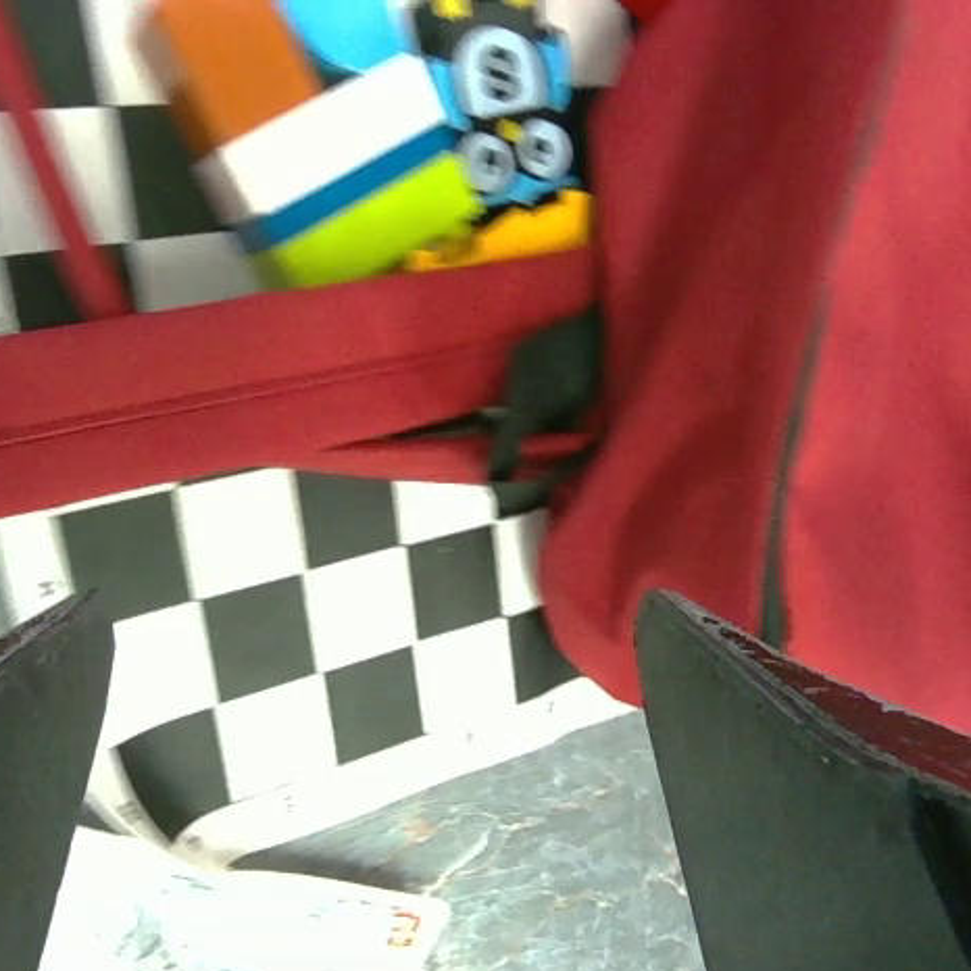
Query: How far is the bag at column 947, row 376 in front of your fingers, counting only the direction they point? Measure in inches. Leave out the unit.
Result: 5.2
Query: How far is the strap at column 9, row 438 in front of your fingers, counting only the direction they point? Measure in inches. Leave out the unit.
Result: 2.7
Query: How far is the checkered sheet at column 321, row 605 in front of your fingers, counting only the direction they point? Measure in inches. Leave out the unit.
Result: 3.4
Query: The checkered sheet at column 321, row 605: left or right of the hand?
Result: left
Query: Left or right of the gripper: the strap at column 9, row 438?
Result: left
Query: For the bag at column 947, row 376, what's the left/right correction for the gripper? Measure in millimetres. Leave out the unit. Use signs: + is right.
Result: +184
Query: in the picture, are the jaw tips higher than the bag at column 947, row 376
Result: no
